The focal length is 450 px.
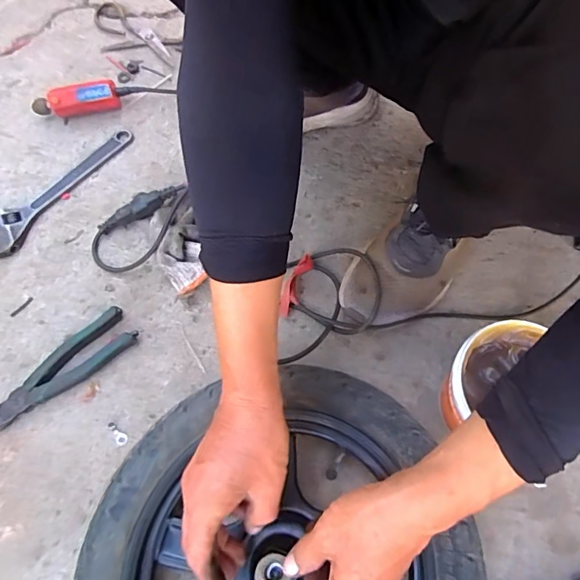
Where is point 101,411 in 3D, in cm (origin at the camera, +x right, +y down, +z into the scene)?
(-20.3, 13.0, 53.2)

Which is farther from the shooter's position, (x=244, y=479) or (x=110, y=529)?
(x=110, y=529)

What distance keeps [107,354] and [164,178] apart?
0.857ft

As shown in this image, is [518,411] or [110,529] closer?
[518,411]

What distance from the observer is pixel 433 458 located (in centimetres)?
31.9

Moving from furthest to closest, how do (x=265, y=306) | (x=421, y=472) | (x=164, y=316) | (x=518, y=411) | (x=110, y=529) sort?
(x=164, y=316) → (x=110, y=529) → (x=265, y=306) → (x=421, y=472) → (x=518, y=411)

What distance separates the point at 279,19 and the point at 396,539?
35.1 centimetres

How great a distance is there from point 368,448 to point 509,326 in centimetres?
18.1

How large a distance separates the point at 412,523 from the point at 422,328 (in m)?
0.26

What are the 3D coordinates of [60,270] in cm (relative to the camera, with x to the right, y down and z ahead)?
(-28.5, -2.7, 60.4)

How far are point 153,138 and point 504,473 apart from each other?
62.5 cm

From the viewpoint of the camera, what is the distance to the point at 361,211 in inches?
24.04

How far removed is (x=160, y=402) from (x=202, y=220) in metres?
0.28

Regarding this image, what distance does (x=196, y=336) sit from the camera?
1.833 ft

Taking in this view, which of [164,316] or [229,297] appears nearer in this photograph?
[229,297]

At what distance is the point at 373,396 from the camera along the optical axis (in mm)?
455

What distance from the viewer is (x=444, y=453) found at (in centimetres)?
31.4

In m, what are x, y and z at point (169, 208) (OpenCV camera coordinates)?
(-0.156, -0.111, 0.612)

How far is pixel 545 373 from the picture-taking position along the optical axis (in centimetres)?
28.3

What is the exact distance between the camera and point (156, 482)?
45.3 cm

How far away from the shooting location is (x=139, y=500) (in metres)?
0.45

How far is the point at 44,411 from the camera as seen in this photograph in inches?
20.97

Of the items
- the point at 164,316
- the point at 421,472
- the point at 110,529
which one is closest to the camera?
the point at 421,472
